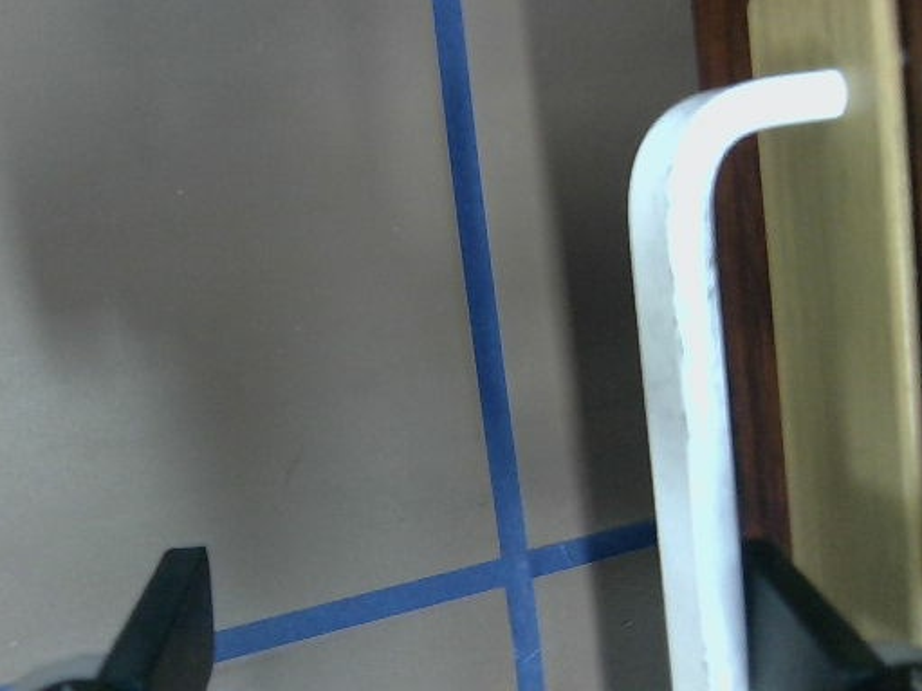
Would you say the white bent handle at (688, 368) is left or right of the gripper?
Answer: right
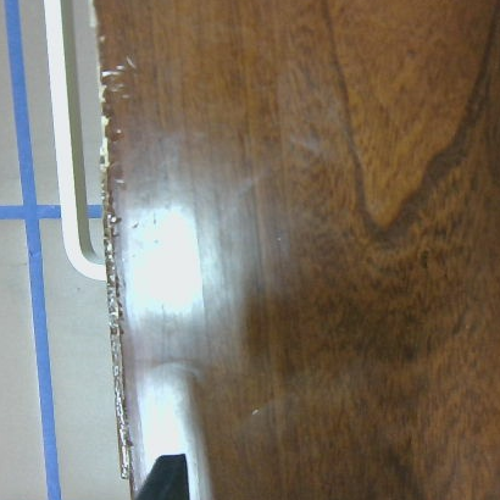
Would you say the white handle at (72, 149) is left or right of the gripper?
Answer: left
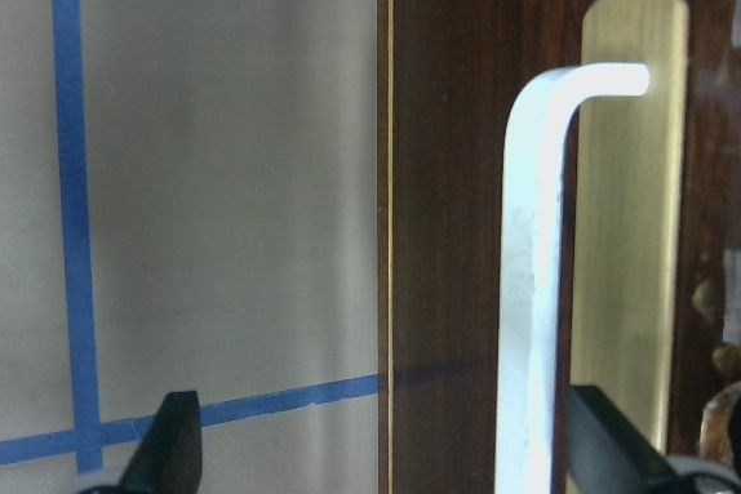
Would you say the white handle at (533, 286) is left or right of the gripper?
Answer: right
